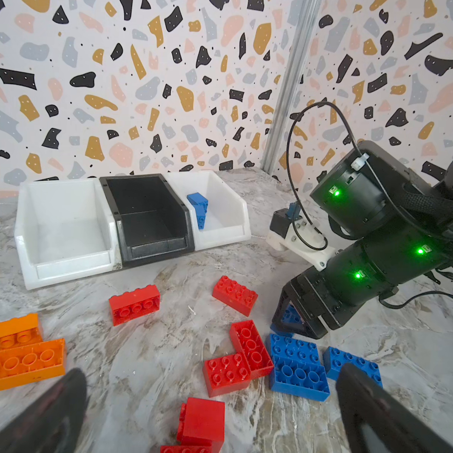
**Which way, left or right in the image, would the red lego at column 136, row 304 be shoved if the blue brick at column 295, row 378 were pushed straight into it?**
left

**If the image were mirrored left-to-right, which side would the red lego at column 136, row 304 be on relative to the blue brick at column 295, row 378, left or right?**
right

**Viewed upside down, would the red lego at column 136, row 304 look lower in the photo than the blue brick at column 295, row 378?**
yes

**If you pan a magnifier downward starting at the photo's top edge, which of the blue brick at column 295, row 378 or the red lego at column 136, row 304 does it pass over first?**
the red lego

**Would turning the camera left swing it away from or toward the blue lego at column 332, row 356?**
away from

